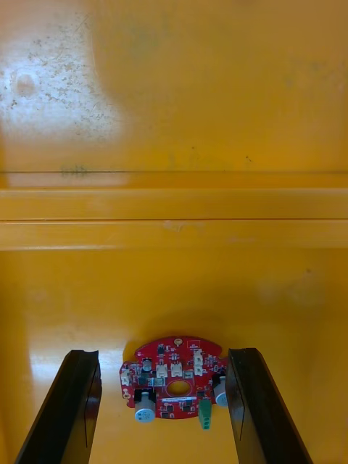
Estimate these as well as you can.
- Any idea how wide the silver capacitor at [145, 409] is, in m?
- 0.016 meters
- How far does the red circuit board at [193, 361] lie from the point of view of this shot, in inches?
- 8.5 inches
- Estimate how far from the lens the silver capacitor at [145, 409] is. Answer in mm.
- 213 millimeters
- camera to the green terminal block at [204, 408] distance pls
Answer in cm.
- 22.9 centimeters
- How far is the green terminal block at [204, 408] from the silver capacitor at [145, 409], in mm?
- 51 millimeters
